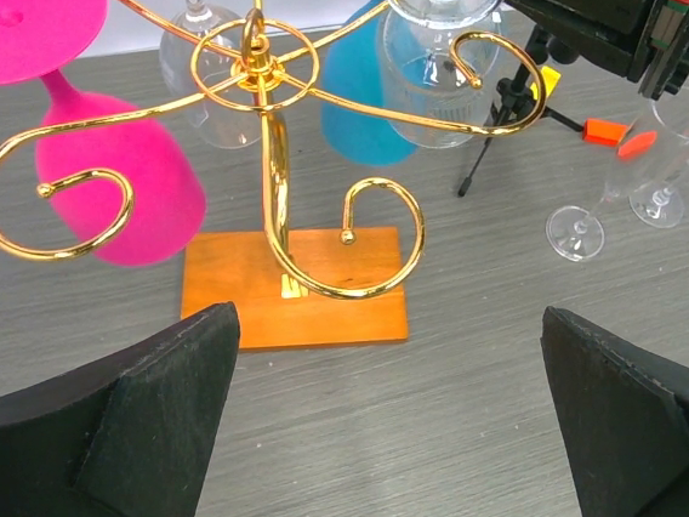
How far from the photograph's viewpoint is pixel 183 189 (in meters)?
0.359

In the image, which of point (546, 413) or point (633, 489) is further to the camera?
point (546, 413)

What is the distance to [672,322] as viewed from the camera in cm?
52.6

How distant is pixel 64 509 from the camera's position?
77mm

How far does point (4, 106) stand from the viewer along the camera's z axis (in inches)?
24.58

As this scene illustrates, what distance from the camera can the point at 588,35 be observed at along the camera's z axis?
0.208m

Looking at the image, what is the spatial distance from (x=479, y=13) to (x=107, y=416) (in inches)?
8.32

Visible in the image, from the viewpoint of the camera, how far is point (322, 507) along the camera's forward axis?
17.93 inches

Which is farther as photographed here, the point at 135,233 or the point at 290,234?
the point at 290,234

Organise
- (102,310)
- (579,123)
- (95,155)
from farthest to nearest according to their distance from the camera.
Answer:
(579,123) > (102,310) > (95,155)

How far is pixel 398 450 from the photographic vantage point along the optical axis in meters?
0.474

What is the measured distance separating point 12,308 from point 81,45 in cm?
39.6

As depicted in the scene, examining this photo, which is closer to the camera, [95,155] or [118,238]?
[95,155]

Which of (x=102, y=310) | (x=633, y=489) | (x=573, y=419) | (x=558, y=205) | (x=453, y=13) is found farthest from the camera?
(x=558, y=205)

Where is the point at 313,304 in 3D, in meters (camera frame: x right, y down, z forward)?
(-0.028, 0.044, 0.510)

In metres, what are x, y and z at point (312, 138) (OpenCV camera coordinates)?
(-0.036, -0.139, 0.614)

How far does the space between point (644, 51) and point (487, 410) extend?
372mm

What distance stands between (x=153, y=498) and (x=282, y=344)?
394 millimetres

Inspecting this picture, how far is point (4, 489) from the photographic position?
66mm

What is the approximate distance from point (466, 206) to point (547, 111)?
162mm

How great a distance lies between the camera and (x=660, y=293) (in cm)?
53.9

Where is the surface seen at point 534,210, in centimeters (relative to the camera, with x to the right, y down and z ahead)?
(21.7, -5.5, 57.9)

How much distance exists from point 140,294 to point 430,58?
0.400 metres
